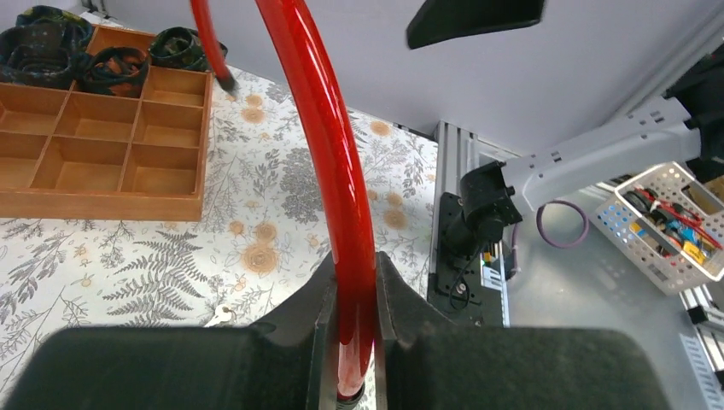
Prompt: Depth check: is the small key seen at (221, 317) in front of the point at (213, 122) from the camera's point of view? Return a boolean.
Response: True

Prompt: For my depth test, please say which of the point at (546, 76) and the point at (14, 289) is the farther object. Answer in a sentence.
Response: Of the point at (546, 76) and the point at (14, 289), the more remote from the camera is the point at (546, 76).

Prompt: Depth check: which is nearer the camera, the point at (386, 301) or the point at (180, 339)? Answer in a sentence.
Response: Of the point at (180, 339) and the point at (386, 301), the one nearer the lens is the point at (180, 339).

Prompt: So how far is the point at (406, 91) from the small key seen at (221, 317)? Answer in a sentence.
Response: Between the point at (406, 91) and the small key seen at (221, 317), the distance is 55.9 centimetres.

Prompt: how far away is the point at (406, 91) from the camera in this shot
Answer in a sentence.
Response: From the viewpoint of this photo, the point at (406, 91) is 75.7 centimetres away.

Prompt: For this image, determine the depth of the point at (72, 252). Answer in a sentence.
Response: Along the camera's viewing axis, the point at (72, 252) is 41.2 centimetres out.

